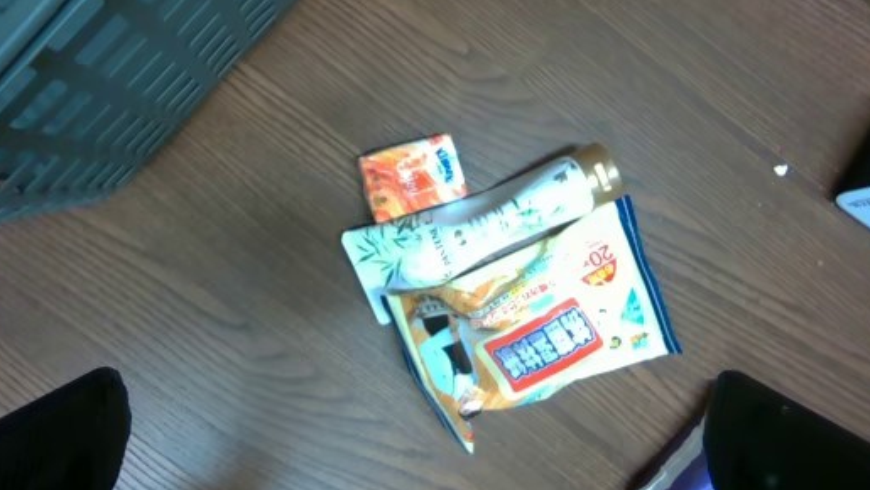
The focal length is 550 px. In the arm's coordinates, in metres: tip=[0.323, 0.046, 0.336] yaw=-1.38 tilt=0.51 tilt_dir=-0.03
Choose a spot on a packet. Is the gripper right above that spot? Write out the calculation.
Packet: pixel (551, 316)
Going straight down, the gripper lands at: (358, 267)
Error right in the image ~ 0.146 m
Error up in the image ~ -0.036 m
Image right, in the arm's axes = (cos(yaw), sin(yaw)) = (cos(-1.38), sin(-1.38)) = (0.190, -0.982)
Image up, in the arm's axes = (-sin(yaw), cos(yaw)) = (0.982, 0.190)
Move = error right * image right + error up * image up = 0.146 * (0.190, -0.982) + (-0.036) * (0.982, 0.190) = (-0.008, -0.150) m
New position = tip + move = (0.323, 0.046) + (-0.008, -0.150) = (0.315, -0.104) m
Distance to move = sqrt((-0.008)**2 + (-0.150)**2) = 0.150 m
Lined up (within 0.02 m)? 0.150 >= 0.02, so no
